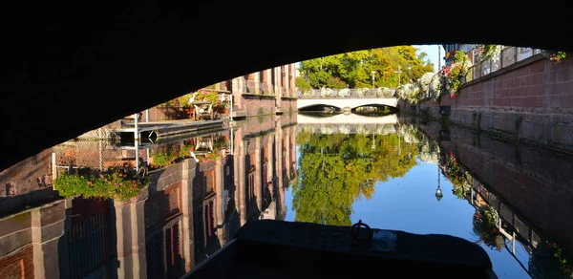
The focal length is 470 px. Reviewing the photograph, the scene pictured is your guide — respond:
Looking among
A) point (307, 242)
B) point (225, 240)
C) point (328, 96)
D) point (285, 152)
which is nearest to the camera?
point (307, 242)

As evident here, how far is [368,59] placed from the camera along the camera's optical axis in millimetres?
65500

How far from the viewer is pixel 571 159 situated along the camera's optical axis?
9.31 metres

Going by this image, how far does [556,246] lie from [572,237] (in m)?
0.29

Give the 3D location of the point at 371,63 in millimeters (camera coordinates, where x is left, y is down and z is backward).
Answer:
(-11698, -10509, -65188)

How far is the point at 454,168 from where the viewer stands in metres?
9.57

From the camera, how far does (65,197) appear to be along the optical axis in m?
6.87

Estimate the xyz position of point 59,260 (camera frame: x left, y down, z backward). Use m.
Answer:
(2.15, 1.15, -4.47)

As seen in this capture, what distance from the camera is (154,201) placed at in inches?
266

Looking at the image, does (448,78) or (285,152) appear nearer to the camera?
(285,152)

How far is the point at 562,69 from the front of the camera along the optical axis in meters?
10.4

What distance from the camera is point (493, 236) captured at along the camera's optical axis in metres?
4.98

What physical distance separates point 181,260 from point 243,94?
2825cm

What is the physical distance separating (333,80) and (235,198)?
5869 cm

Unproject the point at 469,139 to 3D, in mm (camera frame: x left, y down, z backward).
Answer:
(-5967, -16, -15367)

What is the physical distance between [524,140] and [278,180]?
24.5 feet

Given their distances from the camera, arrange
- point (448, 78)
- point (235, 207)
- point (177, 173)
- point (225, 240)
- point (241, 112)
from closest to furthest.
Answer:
point (225, 240)
point (235, 207)
point (177, 173)
point (448, 78)
point (241, 112)

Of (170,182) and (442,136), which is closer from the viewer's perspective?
(170,182)

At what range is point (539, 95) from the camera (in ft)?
39.0

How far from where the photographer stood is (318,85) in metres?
66.9

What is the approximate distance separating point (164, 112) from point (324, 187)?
1800cm

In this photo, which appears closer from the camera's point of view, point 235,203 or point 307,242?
point 307,242

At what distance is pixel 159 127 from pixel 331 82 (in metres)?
50.0
